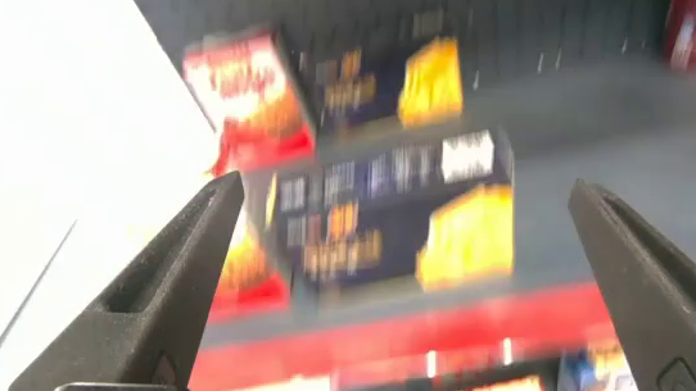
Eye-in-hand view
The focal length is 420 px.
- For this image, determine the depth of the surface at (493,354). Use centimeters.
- 31.7cm.
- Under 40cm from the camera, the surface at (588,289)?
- Yes.
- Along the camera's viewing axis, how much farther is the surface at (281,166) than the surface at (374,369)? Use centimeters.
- 16.8cm.
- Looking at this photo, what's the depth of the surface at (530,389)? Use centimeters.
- 55.1cm.
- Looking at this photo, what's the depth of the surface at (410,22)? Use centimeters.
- 44.1cm.
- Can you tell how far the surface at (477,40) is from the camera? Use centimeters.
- 47.7cm.
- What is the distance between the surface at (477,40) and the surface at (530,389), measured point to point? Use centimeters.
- 46.0cm.
